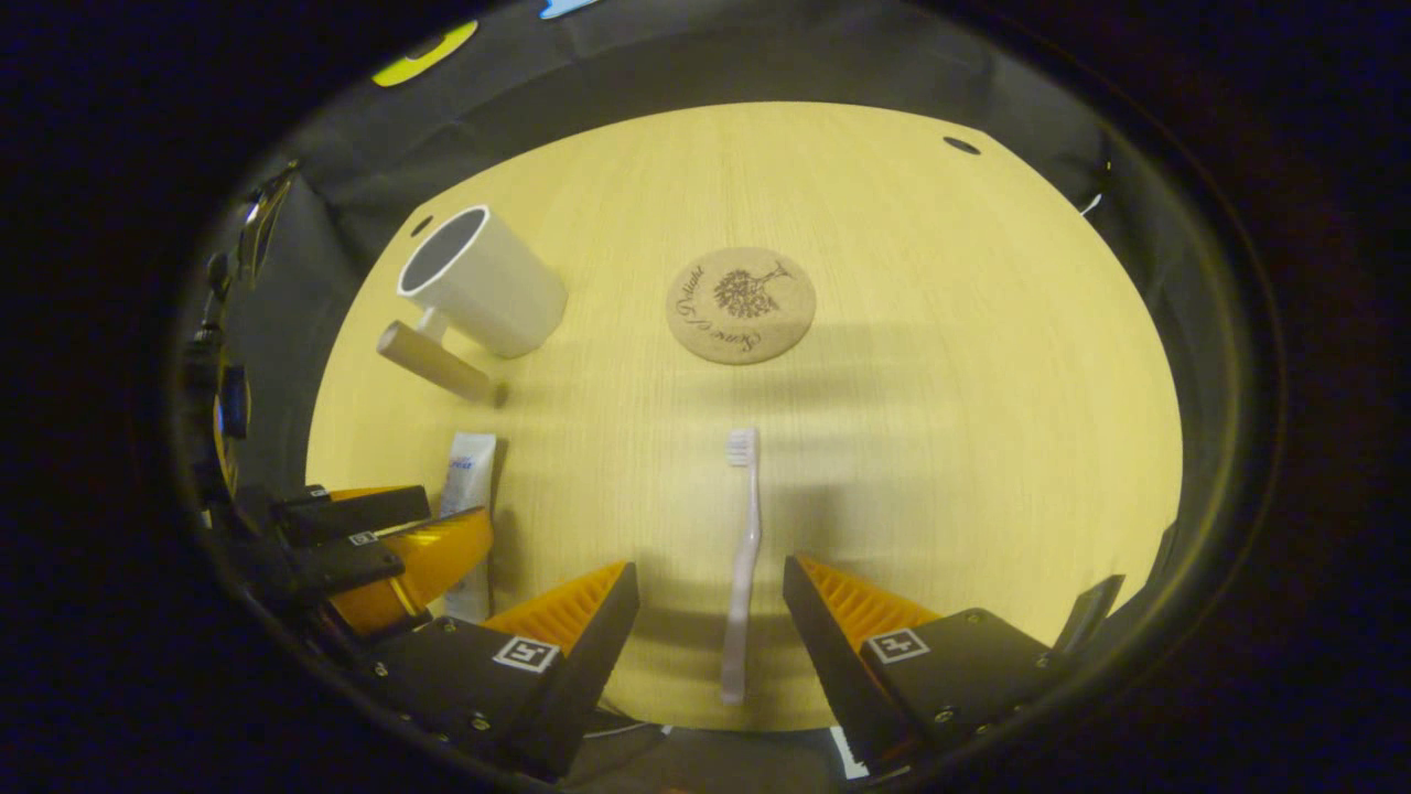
How wide should I open the fingers to get around the round cork coaster? Measure in centimeters. Reply in plain English. Answer: roughly 8.5 cm
